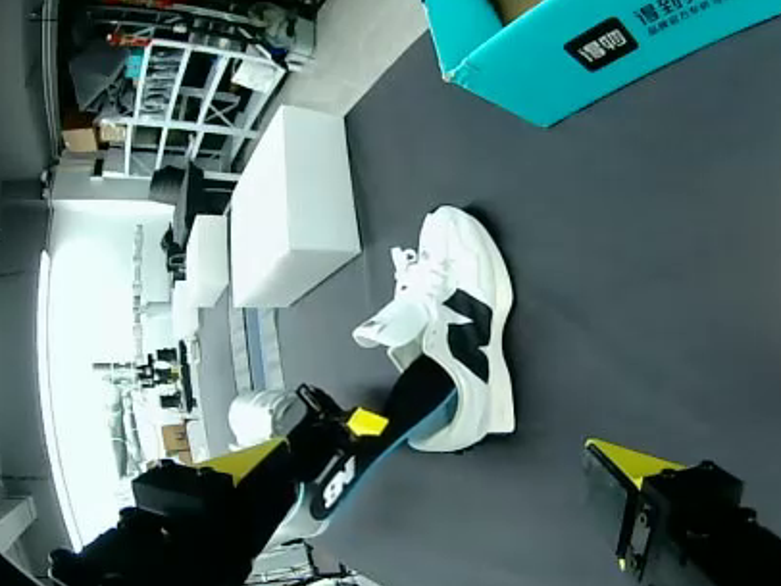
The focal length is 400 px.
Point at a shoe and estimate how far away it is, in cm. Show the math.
Position in the image: (445, 316)
Opposite edges: (356, 330), (502, 327)
Apparent size = √((502 − 356)² + (330 − 327)²) = 146 px
Real size ≈ 16.3 cm
Depth = focal length × real size ÷ apparent size = 400 × 16.3 ÷ 146 = 44.7 cm
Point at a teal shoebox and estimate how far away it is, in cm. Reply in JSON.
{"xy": [528, 72], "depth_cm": 31.8}
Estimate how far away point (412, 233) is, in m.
0.60
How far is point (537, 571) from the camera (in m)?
0.42
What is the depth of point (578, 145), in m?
0.39
